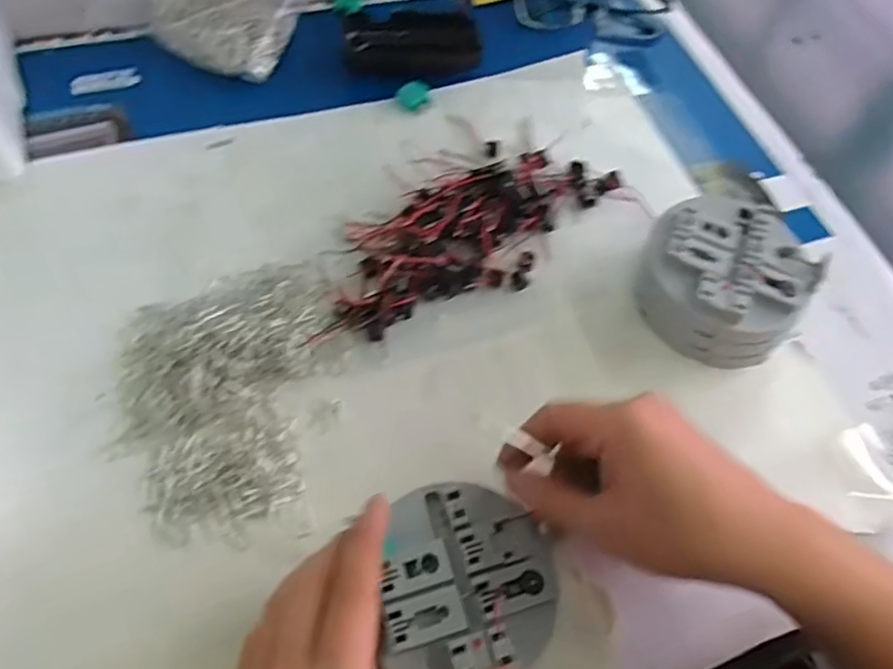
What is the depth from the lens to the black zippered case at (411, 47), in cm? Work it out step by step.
Opposite edges: (343, 43), (482, 44)
Physical span across the line of sight ≈ 11.4 cm
Apparent span = √((482 − 343)² + (44 − 43)²) = 139 px
Focal length ≈ 660 px
Distance = focal length × physical span / apparent span = 660 × 11.4 / 139 = 54.1 cm
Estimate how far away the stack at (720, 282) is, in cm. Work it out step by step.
Opposite edges: (655, 333), (781, 213)
Physical span across the line of sight ≈ 11.3 cm
Apparent span = √((781 − 655)² + (333 − 213)²) = 174 px
Distance = focal length × physical span / apparent span = 660 × 11.3 / 174 = 42.9 cm
